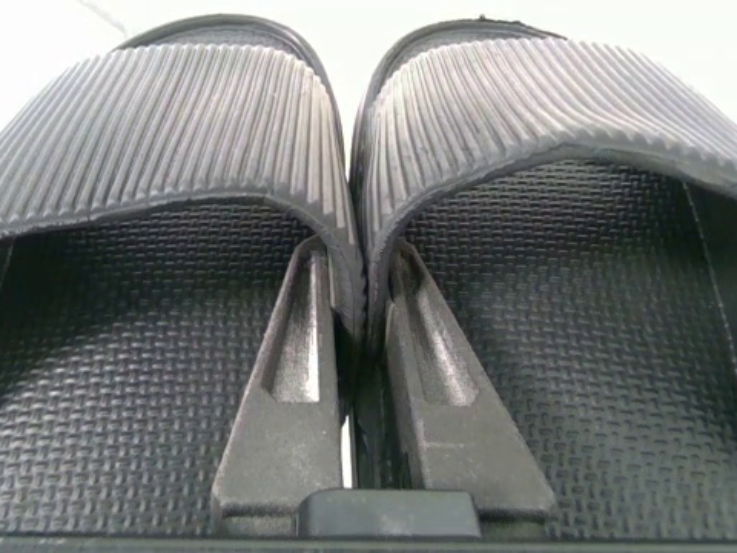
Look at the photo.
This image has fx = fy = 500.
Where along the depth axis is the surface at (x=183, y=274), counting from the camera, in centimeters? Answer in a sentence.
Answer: Measured from the camera, the surface at (x=183, y=274) is 12.2cm away.
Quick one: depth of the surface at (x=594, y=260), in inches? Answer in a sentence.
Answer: The surface at (x=594, y=260) has a depth from the camera of 5.2in.
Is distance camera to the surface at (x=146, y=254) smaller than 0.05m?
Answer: No.
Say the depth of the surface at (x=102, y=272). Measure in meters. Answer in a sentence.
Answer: Along the camera's viewing axis, the surface at (x=102, y=272) is 0.120m out.
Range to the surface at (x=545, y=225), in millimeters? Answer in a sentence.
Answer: The camera sees the surface at (x=545, y=225) at a depth of 133mm.
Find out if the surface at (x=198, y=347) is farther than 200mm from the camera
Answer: No.
